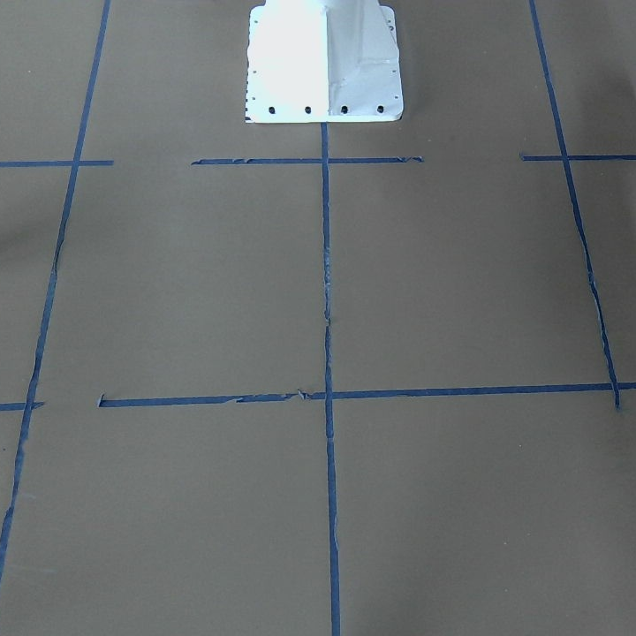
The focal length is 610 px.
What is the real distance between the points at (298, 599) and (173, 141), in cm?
73.0
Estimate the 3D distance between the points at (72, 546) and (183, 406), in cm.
21.0
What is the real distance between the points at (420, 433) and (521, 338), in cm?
20.8
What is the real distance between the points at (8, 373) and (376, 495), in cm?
52.8
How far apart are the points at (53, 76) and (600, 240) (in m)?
0.963
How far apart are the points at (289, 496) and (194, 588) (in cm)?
15.2
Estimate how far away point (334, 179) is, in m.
0.980
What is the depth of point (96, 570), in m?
0.736
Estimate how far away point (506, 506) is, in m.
0.787
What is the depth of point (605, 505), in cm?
79.3
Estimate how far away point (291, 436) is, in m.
0.814
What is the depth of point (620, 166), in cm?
102.5
